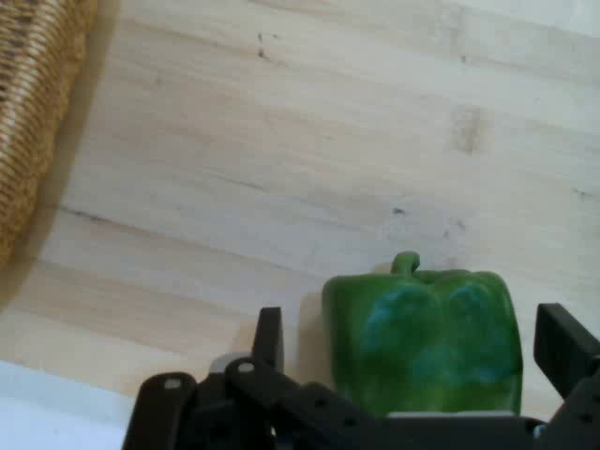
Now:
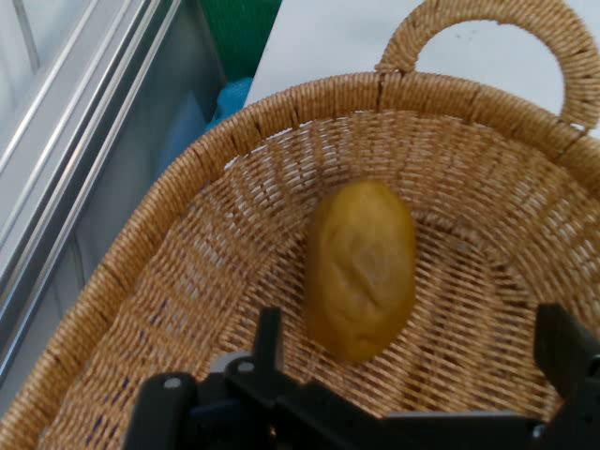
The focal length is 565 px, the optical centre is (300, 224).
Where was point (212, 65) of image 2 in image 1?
out of view
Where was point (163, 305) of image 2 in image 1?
out of view
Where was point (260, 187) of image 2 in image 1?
out of view
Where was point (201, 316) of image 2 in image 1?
out of view
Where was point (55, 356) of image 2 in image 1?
out of view
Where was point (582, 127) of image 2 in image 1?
out of view
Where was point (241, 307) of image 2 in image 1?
out of view
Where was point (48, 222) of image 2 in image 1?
out of view
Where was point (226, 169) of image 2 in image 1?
out of view
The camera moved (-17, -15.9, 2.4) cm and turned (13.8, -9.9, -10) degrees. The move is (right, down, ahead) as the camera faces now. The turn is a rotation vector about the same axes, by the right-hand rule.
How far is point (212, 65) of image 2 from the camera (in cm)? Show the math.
In image 1: out of view, so can't triangulate
Depth by eye ≈ 74.5 cm
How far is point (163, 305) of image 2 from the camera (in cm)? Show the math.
In image 1: out of view, so can't triangulate
Depth by eye ≈ 29.9 cm
